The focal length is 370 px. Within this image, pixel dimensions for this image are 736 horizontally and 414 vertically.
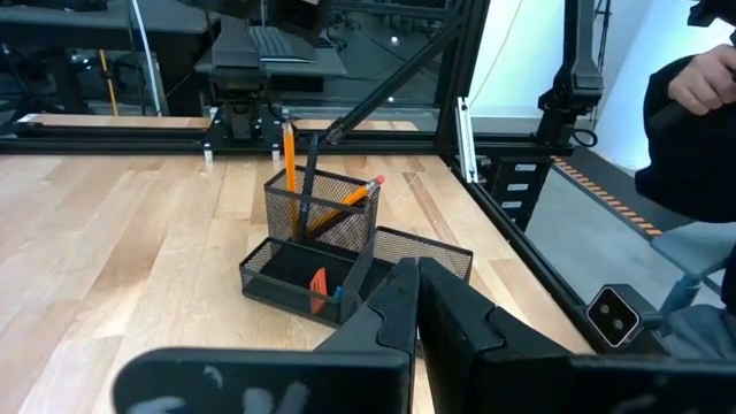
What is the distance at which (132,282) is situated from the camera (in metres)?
0.369

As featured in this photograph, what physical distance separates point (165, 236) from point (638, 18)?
3330 mm

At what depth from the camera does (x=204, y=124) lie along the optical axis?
701 mm

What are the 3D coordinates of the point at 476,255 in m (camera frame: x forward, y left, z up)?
(0.463, -0.131, -0.056)

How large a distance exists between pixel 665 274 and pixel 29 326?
2.294 m

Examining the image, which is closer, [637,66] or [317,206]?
[317,206]

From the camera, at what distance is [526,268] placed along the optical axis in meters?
0.450

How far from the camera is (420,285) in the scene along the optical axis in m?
0.087

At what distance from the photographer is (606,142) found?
2.979m

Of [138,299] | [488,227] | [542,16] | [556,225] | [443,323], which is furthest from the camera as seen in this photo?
[542,16]

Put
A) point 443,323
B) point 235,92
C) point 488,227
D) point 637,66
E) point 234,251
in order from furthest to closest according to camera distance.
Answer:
point 637,66 > point 235,92 > point 488,227 > point 234,251 > point 443,323

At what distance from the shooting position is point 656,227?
2.178 metres

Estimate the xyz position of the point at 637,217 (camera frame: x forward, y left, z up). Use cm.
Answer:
(225.5, -162.8, -4.3)

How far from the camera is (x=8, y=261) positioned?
0.376 m

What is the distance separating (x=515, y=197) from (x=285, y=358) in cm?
80.7

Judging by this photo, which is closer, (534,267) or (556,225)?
(534,267)

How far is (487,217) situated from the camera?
0.541m

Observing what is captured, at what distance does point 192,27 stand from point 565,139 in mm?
862

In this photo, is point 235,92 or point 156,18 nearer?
point 235,92

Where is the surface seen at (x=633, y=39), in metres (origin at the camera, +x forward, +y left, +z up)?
(2.662, -1.892, 1.239)

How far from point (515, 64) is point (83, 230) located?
3.504 metres

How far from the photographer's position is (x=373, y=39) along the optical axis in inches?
133.75

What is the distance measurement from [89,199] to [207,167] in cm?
16.1
